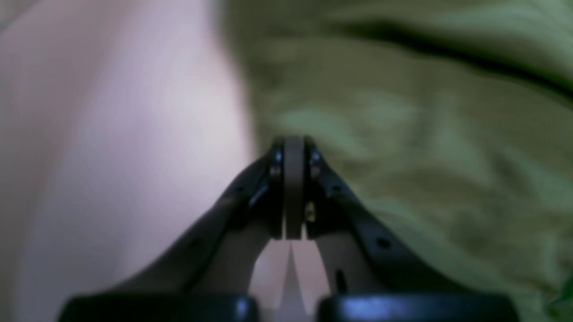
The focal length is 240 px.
Along the camera's viewing axis, point <86, 87> is sixteen centimetres out.
Seen from the camera, point <242, 115> lies at a depth of sixteen centimetres.
From the look of it, point <70, 109> is sixteen centimetres from the camera.
The z-distance from the camera to point <196, 129> is sixteen centimetres.
The camera sees point <407, 190> at a depth of fifteen centimetres.
The distance from the camera to point <110, 95> is sixteen centimetres.
The z-distance from the camera to point <44, 158> is sixteen centimetres.
